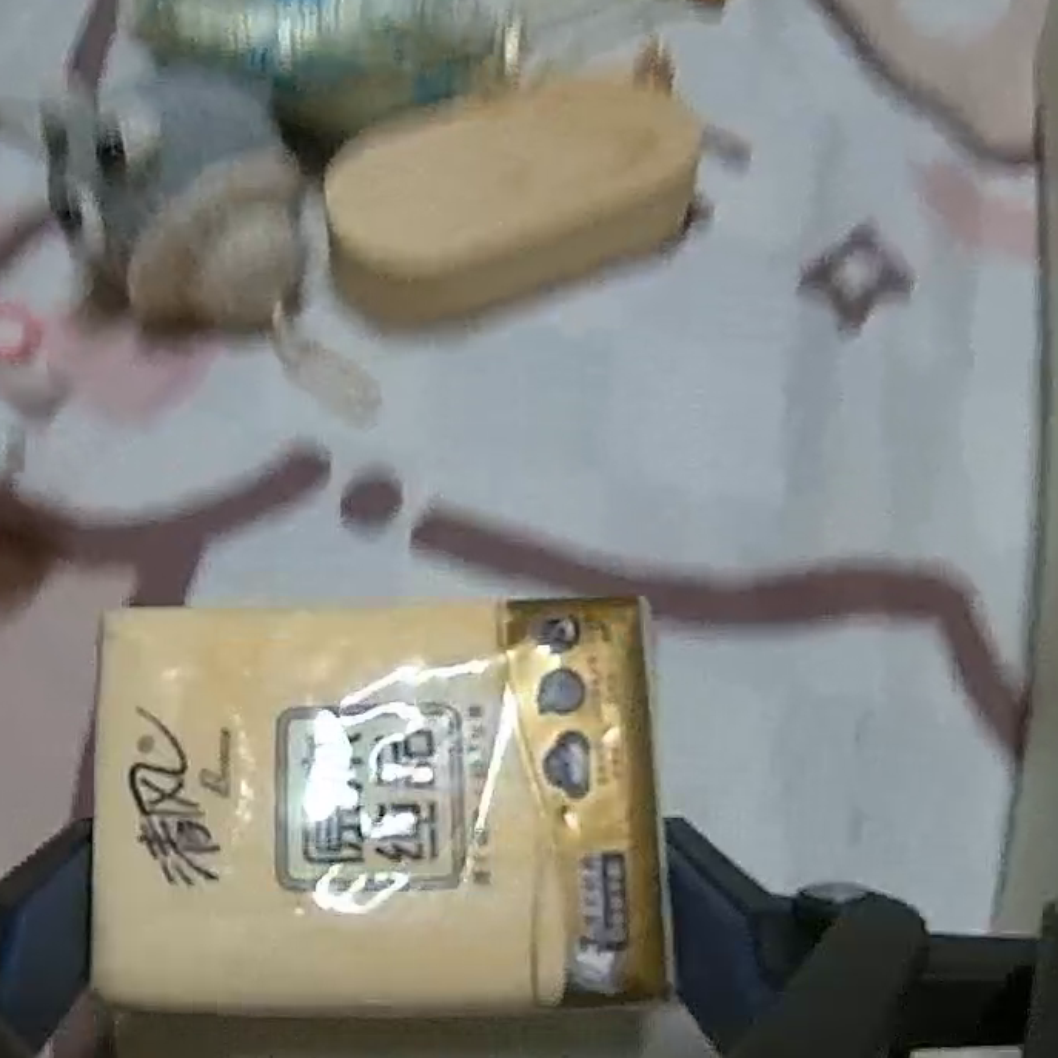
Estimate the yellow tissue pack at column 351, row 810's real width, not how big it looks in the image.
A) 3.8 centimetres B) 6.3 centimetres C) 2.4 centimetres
B

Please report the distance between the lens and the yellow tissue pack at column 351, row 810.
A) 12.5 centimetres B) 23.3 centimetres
A

